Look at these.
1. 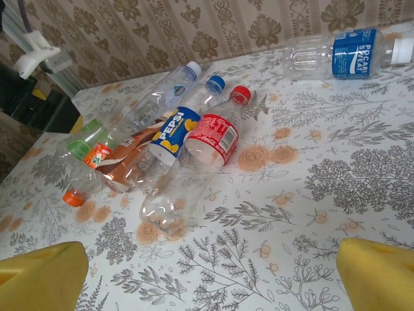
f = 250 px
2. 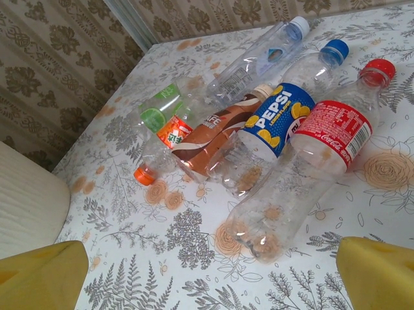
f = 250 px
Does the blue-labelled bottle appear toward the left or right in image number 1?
right
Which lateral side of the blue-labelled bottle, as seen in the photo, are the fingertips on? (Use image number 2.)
left
